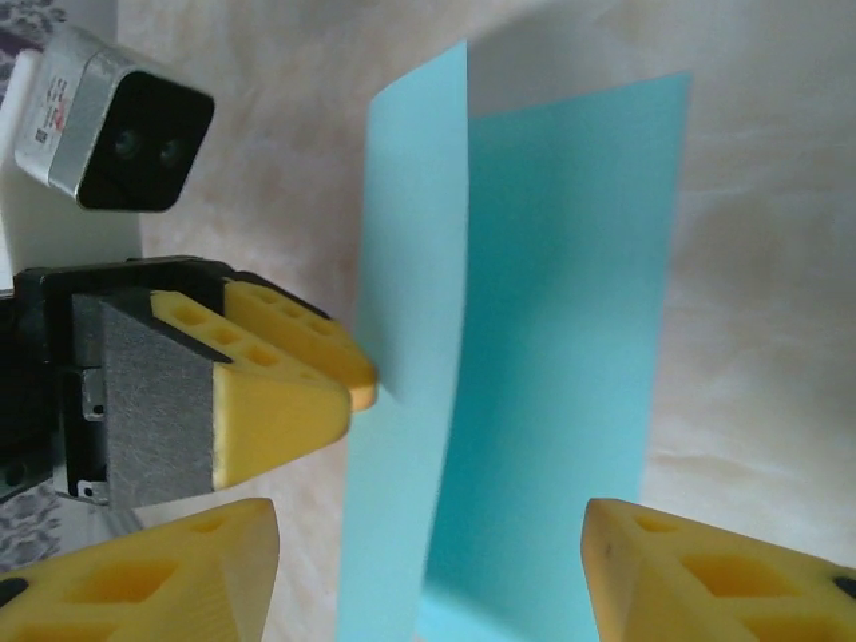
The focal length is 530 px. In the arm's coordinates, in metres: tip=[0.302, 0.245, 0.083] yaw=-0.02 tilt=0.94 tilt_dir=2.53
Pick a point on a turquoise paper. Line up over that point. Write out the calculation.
Turquoise paper: at (510, 328)
Spot straight below the gripper: (628, 460)
Error right in the image: about -0.040 m
Error up in the image: about 0.036 m
Image right, in the arm's axes = (cos(yaw), sin(yaw)) = (cos(-0.02), sin(-0.02)) = (1.000, -0.020)
Image up, in the arm's axes = (-sin(yaw), cos(yaw)) = (0.020, 1.000)
Move = error right * image right + error up * image up = -0.040 * (1.000, -0.020) + 0.036 * (0.020, 1.000) = (-0.039, 0.037) m
Target = tip + move = (0.302, 0.245) + (-0.039, 0.037) = (0.263, 0.282) m
Length of the move = sqrt((-0.039)^2 + 0.037^2) = 0.054 m
Already lined up (within 0.02 m)? 0.054 >= 0.02, so no
